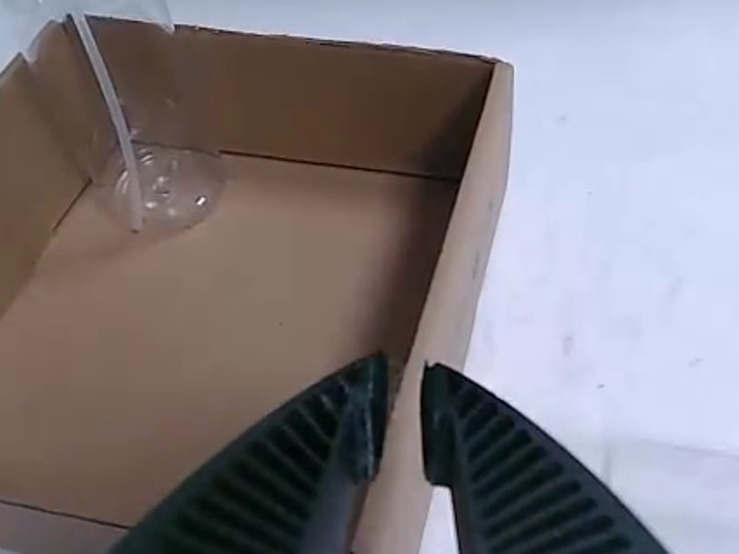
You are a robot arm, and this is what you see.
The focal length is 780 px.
The depth of pixel (213,83) is 0.296 meters.
The depth of pixel (549,231) is 0.296 meters.
The depth of pixel (488,343) is 0.260 meters.
The depth of pixel (276,338) is 0.272 meters.
The depth of pixel (689,101) is 0.343 meters.
The depth of pixel (212,489) is 0.104 meters.
The straight-line distance between pixel (212,489) and pixel (488,343) is 0.168 meters.
